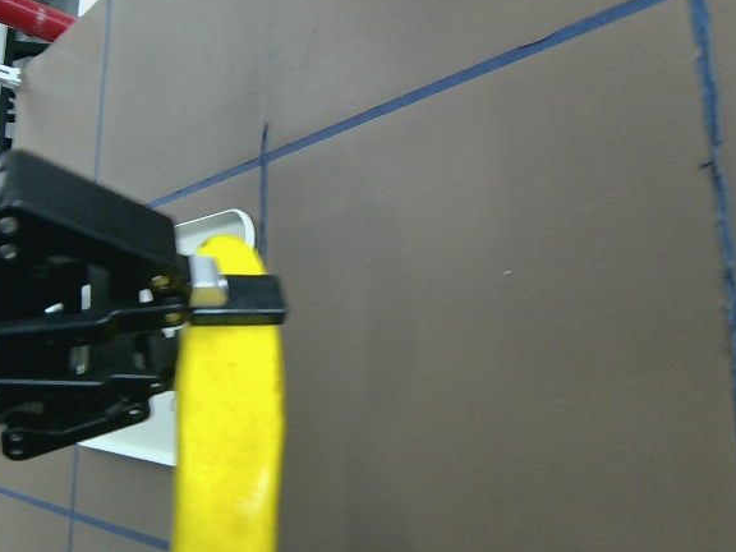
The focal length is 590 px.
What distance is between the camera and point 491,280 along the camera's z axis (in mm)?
411

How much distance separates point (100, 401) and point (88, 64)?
0.904 metres

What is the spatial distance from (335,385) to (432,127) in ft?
0.743

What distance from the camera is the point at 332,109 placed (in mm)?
542

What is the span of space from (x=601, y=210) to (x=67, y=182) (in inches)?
11.77

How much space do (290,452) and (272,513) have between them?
30.2 cm

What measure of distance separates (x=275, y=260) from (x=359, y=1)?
9.90 inches

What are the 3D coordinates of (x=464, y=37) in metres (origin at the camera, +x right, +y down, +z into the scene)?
(0.074, -0.183, 0.451)

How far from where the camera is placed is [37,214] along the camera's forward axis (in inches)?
6.84

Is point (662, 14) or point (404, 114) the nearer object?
point (662, 14)

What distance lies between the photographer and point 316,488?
1.645 feet

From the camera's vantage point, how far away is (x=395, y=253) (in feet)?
1.551

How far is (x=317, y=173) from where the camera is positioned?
0.547m

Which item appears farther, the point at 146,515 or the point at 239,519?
the point at 146,515

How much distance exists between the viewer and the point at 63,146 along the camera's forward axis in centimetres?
98.6

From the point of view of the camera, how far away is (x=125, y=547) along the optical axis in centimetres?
69.7

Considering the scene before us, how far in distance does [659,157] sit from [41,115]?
108.9 centimetres

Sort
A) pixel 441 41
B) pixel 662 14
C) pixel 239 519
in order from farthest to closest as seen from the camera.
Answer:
pixel 441 41
pixel 662 14
pixel 239 519

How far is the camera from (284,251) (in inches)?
22.26

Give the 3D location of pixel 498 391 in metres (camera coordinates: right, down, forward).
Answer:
(0.088, 0.077, 0.398)

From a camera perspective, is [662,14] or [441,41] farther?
[441,41]

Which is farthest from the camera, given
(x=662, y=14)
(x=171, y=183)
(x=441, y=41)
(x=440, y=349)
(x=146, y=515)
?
(x=171, y=183)

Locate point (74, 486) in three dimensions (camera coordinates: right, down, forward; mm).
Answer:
(-399, 286, 804)
